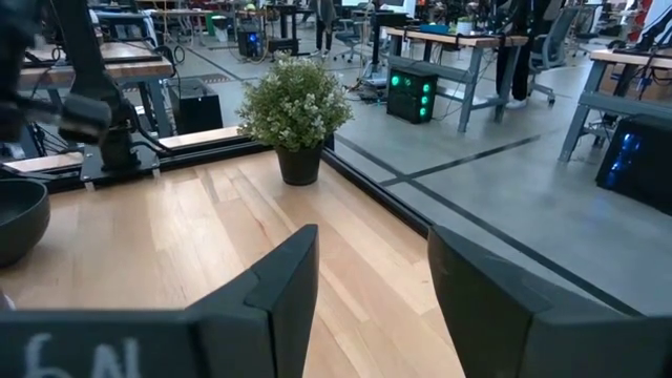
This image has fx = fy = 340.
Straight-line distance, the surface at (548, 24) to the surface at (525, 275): 4.63 m.
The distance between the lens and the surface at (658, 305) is 1.48 m.
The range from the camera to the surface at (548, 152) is 2.90 m.
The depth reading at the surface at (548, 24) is 3.67 m.
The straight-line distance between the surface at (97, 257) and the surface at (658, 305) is 2.06 m.
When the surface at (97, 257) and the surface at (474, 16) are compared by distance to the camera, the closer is the surface at (97, 257).
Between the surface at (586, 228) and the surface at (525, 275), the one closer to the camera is the surface at (525, 275).
